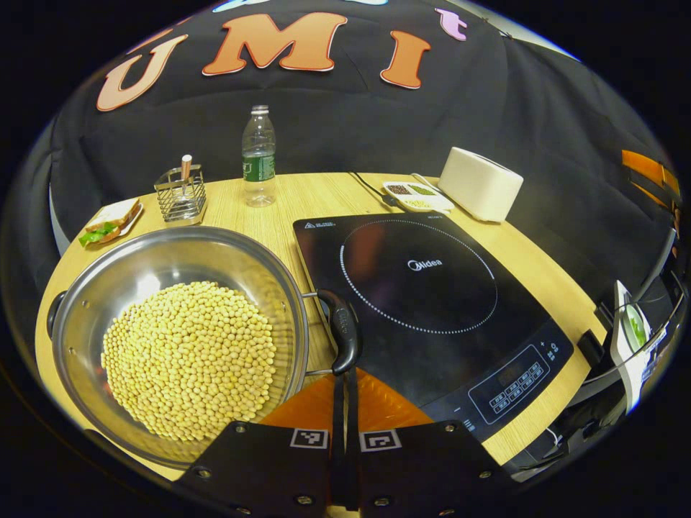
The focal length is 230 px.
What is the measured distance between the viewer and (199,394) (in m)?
0.134

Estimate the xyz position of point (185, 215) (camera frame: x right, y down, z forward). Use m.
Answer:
(-0.286, -0.090, 0.334)

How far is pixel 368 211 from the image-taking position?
0.452 metres

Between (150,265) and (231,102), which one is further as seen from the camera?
(231,102)

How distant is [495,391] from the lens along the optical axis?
136mm

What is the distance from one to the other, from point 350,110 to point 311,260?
1.909 feet

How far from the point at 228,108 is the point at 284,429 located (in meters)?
0.724

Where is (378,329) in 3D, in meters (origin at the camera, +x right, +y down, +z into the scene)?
(0.028, 0.067, 0.184)

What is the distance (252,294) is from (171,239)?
0.412 feet

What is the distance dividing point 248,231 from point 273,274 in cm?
20.0

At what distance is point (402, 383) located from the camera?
0.479 ft

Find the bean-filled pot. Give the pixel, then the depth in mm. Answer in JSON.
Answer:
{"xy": [179, 345], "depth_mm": 163}

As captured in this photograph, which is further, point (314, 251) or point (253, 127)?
point (253, 127)

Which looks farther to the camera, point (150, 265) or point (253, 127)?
point (253, 127)

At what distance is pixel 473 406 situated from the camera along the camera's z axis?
12.7 centimetres

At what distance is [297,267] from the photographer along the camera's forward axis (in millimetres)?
296

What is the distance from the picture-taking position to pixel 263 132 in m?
0.336

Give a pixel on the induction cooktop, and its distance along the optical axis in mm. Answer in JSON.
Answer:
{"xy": [432, 303], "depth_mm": 212}

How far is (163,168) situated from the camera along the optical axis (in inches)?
19.05
